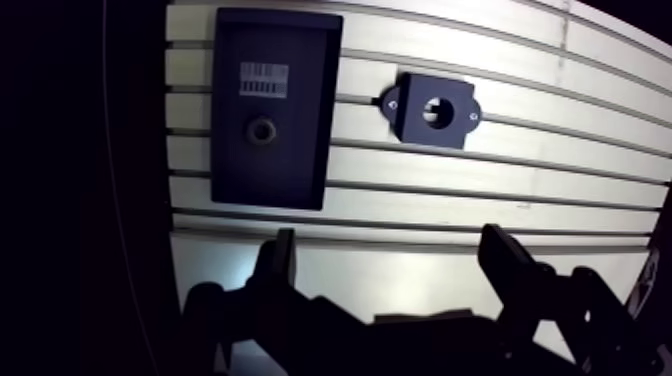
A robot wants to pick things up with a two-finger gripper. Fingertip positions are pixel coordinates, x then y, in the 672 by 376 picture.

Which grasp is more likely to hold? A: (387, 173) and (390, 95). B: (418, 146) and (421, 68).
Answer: B

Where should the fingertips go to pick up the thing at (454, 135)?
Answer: [[395, 142], [416, 65]]

